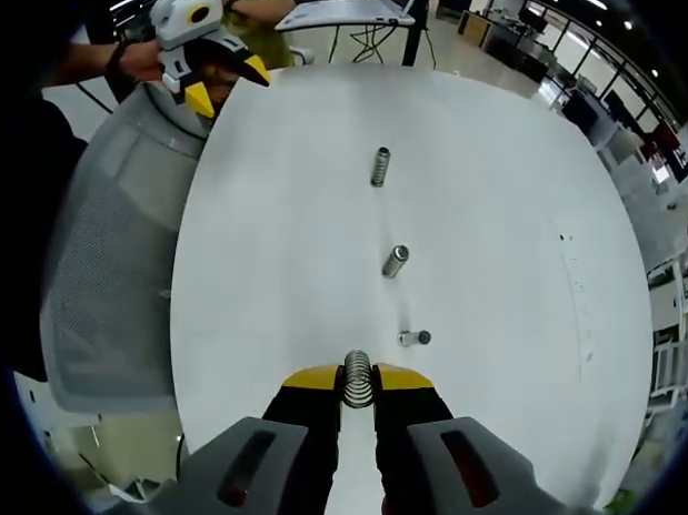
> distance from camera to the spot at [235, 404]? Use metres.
0.193 m
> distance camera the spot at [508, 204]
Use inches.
11.3 in
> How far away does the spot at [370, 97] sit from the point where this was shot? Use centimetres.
36.2 cm
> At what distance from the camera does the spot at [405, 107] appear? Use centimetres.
35.4 cm
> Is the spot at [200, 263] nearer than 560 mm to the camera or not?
Yes
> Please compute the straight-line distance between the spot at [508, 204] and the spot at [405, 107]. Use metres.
0.247 m
